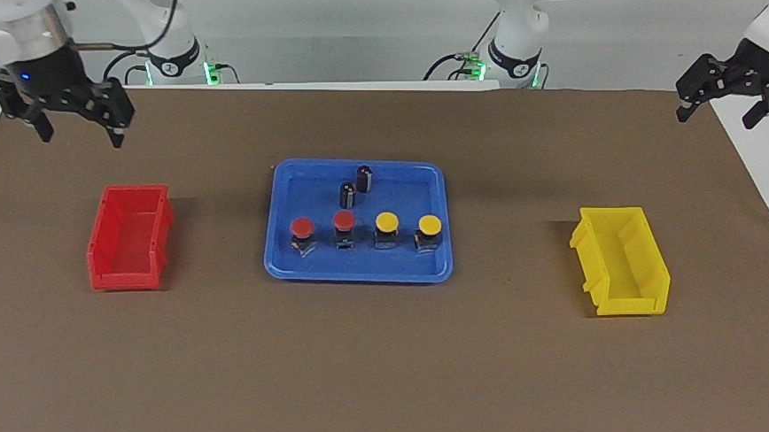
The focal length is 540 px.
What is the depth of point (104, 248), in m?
0.946
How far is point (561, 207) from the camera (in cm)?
106.0
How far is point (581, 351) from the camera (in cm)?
89.6
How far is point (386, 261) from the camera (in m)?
0.993
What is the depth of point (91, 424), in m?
0.822
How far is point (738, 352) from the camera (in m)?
0.902
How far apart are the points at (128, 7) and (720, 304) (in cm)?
127.9
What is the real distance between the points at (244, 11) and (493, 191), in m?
1.110
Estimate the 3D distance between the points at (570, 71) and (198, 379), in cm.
178.8
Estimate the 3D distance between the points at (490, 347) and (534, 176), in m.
0.383
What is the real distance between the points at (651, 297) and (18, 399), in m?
1.033
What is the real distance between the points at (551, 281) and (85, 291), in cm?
81.7
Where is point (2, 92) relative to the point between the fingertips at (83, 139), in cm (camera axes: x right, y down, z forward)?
-5.6, -4.6, -7.8
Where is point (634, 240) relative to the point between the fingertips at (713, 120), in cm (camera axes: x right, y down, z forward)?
1.1, 18.5, 22.5
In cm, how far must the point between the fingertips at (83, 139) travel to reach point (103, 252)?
30.2
